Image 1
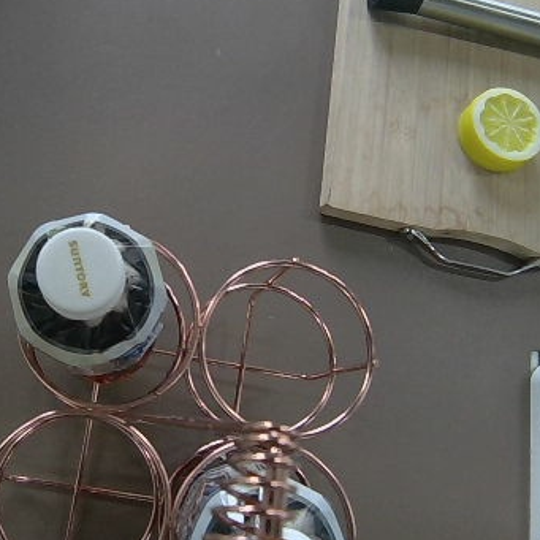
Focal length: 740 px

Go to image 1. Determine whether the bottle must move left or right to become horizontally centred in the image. right
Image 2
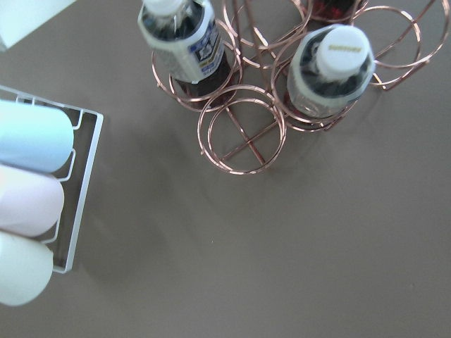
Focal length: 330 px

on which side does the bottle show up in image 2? right
